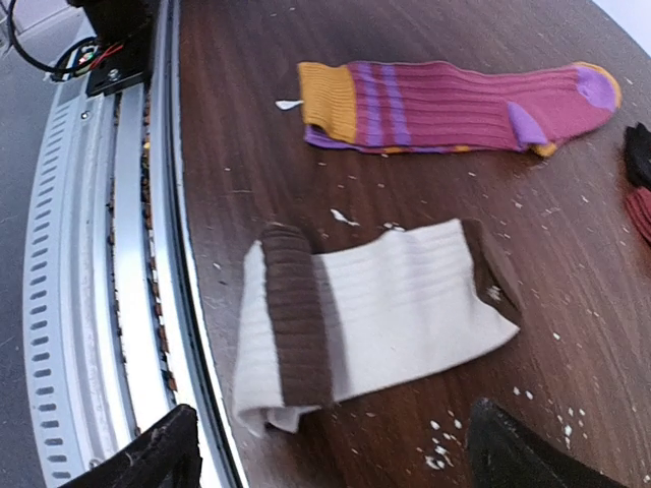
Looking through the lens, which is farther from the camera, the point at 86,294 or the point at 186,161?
the point at 186,161

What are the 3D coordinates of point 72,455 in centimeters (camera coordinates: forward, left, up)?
(13.8, 15.3, -12.7)

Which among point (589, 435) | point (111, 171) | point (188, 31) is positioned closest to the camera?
point (589, 435)

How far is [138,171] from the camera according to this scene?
8.72 inches

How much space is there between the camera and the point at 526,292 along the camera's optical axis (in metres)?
0.189

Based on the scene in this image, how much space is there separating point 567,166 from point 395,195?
0.510ft

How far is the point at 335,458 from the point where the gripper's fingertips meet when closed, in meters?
0.083

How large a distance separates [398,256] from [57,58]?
44.7 cm

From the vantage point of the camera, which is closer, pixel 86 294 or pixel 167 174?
pixel 86 294

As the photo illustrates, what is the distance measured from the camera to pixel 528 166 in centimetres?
22.9

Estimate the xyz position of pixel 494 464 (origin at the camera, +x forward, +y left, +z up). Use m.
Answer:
(0.075, -0.046, -0.062)

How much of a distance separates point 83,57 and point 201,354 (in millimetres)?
359

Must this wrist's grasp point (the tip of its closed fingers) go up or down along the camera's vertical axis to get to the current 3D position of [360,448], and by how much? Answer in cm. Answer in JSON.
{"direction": "down", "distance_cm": 5.1}

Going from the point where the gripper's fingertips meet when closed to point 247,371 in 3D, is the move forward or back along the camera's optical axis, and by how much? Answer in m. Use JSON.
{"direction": "forward", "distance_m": 0.039}

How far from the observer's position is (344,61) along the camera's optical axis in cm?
26.9

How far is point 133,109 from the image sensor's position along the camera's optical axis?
247 millimetres

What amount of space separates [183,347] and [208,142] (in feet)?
0.463

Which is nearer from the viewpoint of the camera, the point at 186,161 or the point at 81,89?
the point at 186,161

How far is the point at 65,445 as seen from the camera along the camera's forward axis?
140 millimetres

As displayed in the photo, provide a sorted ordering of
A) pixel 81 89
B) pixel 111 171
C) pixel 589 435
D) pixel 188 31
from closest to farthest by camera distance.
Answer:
pixel 589 435
pixel 111 171
pixel 81 89
pixel 188 31

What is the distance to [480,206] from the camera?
0.701 ft

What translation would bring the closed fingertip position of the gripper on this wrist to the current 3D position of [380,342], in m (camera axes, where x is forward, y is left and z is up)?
(0.078, -0.024, 0.004)

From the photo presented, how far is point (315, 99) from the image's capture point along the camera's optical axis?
0.221 m

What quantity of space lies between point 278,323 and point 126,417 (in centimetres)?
11.4

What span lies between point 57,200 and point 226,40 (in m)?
0.210

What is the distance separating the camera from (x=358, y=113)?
228 mm

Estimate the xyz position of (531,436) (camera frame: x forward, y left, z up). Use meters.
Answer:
(0.066, -0.049, -0.048)
